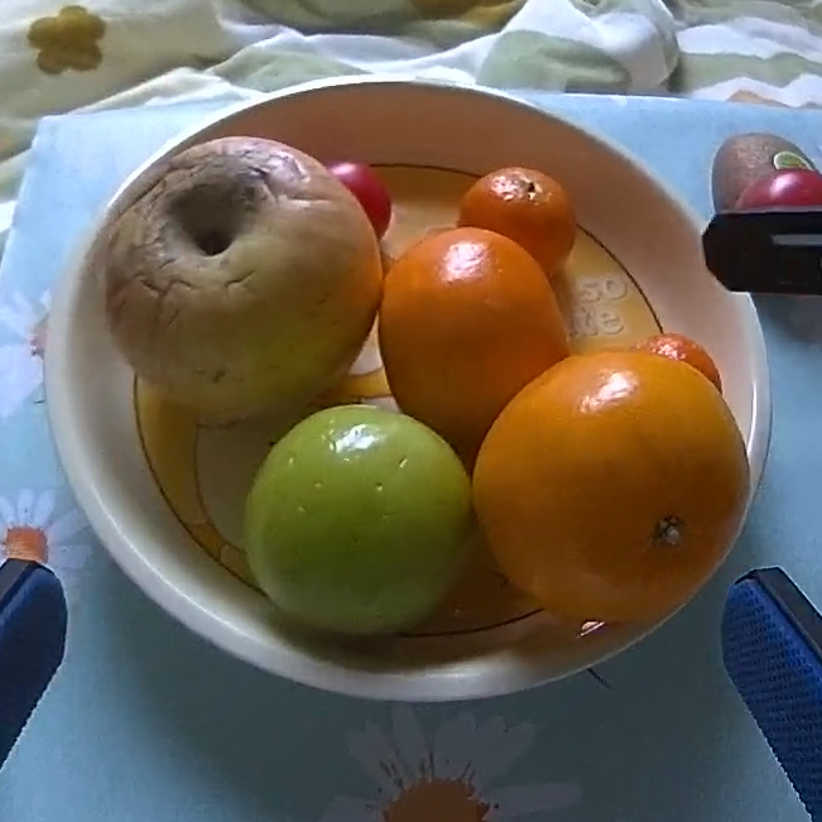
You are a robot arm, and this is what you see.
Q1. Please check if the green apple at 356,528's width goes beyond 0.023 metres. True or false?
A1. true

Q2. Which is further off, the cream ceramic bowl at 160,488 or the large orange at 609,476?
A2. cream ceramic bowl

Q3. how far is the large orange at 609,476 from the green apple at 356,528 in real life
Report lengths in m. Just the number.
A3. 0.051

